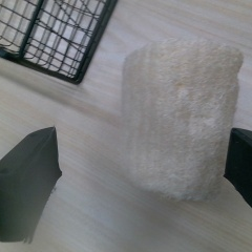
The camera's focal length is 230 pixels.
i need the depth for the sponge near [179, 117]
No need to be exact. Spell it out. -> eleven centimetres
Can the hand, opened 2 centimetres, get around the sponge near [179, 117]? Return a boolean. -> false
